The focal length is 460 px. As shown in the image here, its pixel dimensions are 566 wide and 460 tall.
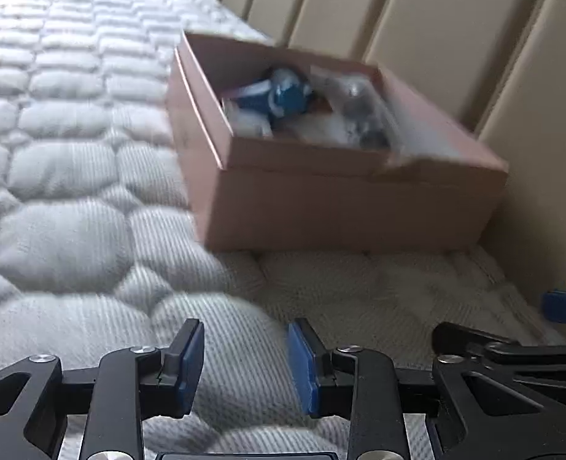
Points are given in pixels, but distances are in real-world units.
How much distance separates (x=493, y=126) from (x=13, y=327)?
0.34m

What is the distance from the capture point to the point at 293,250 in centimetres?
25.9

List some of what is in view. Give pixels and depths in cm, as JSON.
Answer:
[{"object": "beige headboard", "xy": [520, 15], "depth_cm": 29.9}, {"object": "pink cardboard box", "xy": [342, 193], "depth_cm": 24.4}]

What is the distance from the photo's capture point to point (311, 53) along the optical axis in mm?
388

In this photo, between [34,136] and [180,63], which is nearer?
[34,136]

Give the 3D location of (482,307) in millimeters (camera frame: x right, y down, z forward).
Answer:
(128, 49, 271)

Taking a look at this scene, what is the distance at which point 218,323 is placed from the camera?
0.20 meters

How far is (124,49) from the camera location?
47.3cm

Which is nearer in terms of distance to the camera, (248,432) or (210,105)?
(248,432)

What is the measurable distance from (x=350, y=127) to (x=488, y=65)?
13.2 cm

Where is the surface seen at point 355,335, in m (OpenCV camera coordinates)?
(0.037, 0.052, 0.223)

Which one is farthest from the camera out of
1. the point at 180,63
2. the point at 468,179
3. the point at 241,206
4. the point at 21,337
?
the point at 180,63

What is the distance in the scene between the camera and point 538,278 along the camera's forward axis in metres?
0.28

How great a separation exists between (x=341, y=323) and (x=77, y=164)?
0.592ft

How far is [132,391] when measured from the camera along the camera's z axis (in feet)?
0.26

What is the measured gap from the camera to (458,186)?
0.27 m

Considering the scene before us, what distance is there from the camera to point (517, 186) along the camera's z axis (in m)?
0.31

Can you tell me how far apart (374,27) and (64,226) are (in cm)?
39.1
